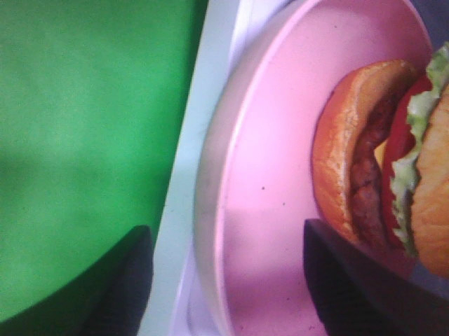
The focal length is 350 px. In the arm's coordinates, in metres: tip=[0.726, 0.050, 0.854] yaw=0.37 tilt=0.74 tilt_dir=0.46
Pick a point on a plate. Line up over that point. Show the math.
Plate: pixel (274, 176)
Going straight down, the gripper lands at: (114, 180)
Offset right in the image ~ 0.066 m
Offset up in the image ~ -0.001 m
Image right, in the arm's axes = (cos(yaw), sin(yaw)) = (cos(0.37), sin(0.37)) = (0.932, 0.362)
Image up, in the arm's axes = (-sin(yaw), cos(yaw)) = (-0.362, 0.932)
Move = offset right * image right + offset up * image up = 0.066 * (0.932, 0.362) + (-0.001) * (-0.362, 0.932) = (0.062, 0.023) m
Target = tip + move = (0.726, 0.050) + (0.062, 0.023) = (0.788, 0.073) m
Length of the move = sqrt(0.062**2 + 0.023**2) = 0.066 m
Lined up before moving (within 0.02 m)? 0.066 >= 0.02, so no
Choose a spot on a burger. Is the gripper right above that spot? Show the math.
Burger: pixel (365, 161)
Going straight down, the gripper lands at: (114, 180)
Offset right in the image ~ 0.100 m
Offset up in the image ~ 0.008 m
Image right, in the arm's axes = (cos(yaw), sin(yaw)) = (cos(0.37), sin(0.37)) = (0.932, 0.362)
Image up, in the arm's axes = (-sin(yaw), cos(yaw)) = (-0.362, 0.932)
Move = offset right * image right + offset up * image up = 0.100 * (0.932, 0.362) + 0.008 * (-0.362, 0.932) = (0.090, 0.044) m
Target = tip + move = (0.726, 0.050) + (0.090, 0.044) = (0.816, 0.094) m
Length of the move = sqrt(0.090**2 + 0.044**2) = 0.100 m
Lined up (within 0.02 m)? 0.100 >= 0.02, so no
